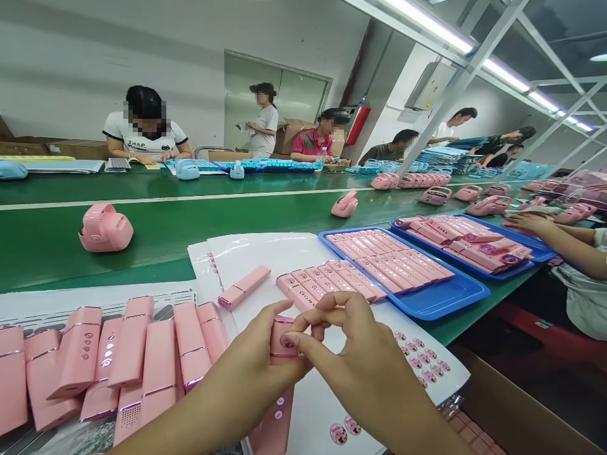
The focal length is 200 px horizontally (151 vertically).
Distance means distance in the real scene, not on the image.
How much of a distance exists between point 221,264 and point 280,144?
336.4 centimetres

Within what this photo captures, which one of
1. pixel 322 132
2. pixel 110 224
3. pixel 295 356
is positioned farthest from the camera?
pixel 322 132

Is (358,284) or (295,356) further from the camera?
(358,284)

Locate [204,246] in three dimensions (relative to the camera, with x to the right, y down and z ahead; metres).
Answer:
(-0.236, 0.059, 0.431)

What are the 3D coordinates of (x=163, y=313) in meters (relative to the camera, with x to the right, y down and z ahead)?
(-0.217, 0.178, 0.265)

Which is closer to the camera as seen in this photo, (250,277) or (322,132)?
(250,277)

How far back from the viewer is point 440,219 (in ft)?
2.442

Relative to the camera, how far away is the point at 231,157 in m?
1.949

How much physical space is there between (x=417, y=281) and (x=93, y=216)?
2.264 feet

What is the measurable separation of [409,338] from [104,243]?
0.599m

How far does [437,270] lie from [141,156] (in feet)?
5.134

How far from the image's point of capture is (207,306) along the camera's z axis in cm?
28.0

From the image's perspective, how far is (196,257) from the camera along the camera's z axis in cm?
39.5

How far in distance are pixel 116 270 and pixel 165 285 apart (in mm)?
123

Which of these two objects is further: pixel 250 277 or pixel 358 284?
pixel 358 284

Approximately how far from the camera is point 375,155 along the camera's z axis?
2.522 metres

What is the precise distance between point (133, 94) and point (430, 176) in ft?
6.474

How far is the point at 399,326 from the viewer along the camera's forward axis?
0.373 meters

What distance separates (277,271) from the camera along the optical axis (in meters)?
0.389

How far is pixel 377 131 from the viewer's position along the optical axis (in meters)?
3.445

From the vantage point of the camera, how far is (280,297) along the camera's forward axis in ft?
1.161

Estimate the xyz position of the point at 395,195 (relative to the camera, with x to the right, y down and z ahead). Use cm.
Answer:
(60.3, -28.0, 147.5)

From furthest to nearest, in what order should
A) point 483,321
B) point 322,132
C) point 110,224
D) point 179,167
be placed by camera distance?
1. point 322,132
2. point 483,321
3. point 179,167
4. point 110,224
